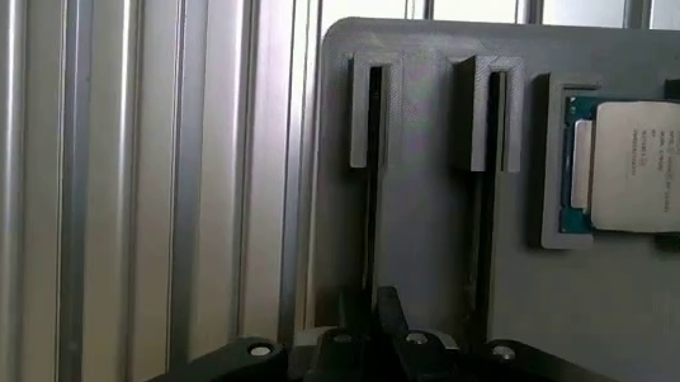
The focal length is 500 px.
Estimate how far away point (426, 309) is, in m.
0.171
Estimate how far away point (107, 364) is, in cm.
17.8
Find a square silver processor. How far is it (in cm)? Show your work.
Position in the image: (650, 145)
Endpoints: (646, 231), (652, 102)
Apparent size = √((652 - 646)² + (231 - 102)²) = 129 px
Actual size ≈ 4.2 cm
Distance = focal length · actual size / apparent size = 500 · 4.2 / 129 = 16.3 cm
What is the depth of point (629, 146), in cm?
15.8
